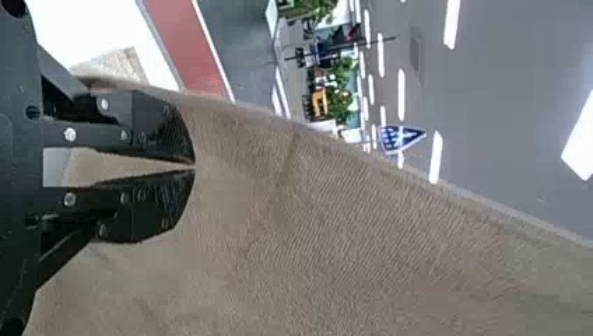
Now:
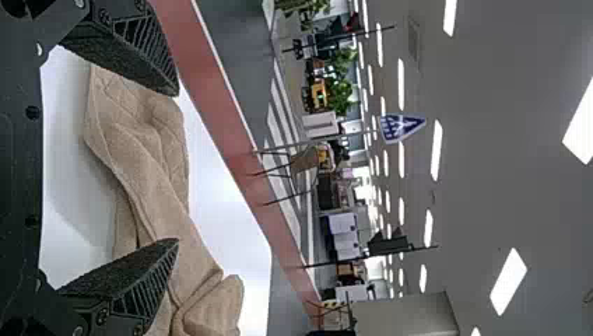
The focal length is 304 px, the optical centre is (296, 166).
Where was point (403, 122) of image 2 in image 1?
[403, 133]
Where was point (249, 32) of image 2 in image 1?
[252, 42]
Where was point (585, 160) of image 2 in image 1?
[584, 177]
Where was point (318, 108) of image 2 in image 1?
[318, 116]
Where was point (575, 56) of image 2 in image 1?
[575, 73]
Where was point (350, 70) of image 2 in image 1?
[351, 79]
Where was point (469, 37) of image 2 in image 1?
[469, 51]
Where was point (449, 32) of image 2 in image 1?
[450, 46]
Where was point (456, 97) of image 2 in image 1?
[456, 109]
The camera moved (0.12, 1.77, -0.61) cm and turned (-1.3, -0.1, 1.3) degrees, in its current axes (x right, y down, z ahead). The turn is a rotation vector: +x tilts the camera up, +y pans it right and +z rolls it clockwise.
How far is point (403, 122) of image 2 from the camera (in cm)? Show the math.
Match in image 1: (403, 133)
Lens distortion: small
Corrected for the turn = (403, 133) rotated by (1.3, 0.1, -1.3) degrees = (403, 124)
Parallax in y = 124 − 122 = 2 px, too small to triangulate
Estimated depth ≈ 335.7 cm
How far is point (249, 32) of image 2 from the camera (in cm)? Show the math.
Match in image 1: (252, 42)
Lens distortion: small
Corrected for the turn = (252, 42) rotated by (1.3, 0.1, -1.3) degrees = (249, 35)
Parallax in y = 35 − 32 = 3 px, too small to triangulate
Estimated depth ≈ 458.9 cm
